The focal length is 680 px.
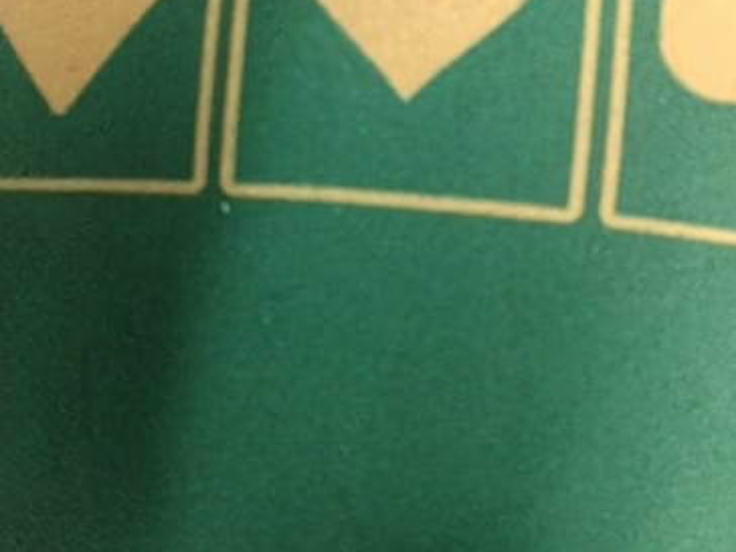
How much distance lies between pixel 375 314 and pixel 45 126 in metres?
0.05

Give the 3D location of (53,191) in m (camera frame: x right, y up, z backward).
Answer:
(-0.042, 0.012, -0.085)

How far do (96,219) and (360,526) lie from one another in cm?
5.3

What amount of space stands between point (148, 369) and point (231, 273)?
0.058ft

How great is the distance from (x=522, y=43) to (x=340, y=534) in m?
0.07

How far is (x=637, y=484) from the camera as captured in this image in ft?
0.26

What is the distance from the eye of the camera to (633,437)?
0.08 m

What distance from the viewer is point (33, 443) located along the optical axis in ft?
0.30

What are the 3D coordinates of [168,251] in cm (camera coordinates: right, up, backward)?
(-2.5, 0.3, -8.4)

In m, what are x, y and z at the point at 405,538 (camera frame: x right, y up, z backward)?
(0.005, -0.035, -0.086)

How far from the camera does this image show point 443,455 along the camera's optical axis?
0.08 m

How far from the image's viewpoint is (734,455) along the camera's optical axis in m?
0.08

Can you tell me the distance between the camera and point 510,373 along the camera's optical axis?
8.0cm

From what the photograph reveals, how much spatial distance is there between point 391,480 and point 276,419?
0.055 ft

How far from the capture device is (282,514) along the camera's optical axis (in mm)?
87

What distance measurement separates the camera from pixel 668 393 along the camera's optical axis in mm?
78

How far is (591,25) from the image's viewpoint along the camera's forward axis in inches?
2.86

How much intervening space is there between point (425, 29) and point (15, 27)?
5.6cm
